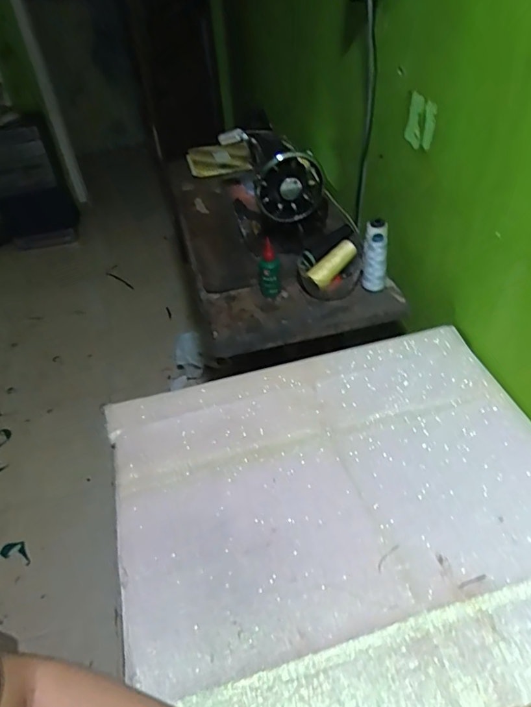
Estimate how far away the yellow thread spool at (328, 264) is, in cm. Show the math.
Edges: (313, 282), (355, 245)
Real span ≈ 10.9 cm
Span in the image = √((355 − 313)² + (282 − 245)²) = 56 px
Focal length ≈ 500 px
Distance from the camera = focal length × real span ÷ span in the image = 500 × 10.9 ÷ 56 = 97.3 cm
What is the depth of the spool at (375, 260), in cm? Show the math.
Edges: (377, 218), (374, 292)
Real span ≈ 14.4 cm
Span in the image = √((377 − 374)² + (292 − 218)²) = 74 px
Distance from the camera = focal length × real span ÷ span in the image = 500 × 14.4 ÷ 74 = 97.3 cm
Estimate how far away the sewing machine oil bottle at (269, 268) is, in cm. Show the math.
Edges: (267, 237), (270, 299)
Real span ≈ 12.0 cm
Span in the image = √((270 − 267)² + (299 − 237)²) = 62 px
Distance from the camera = focal length × real span ÷ span in the image = 500 × 12.0 ÷ 62 = 96.8 cm
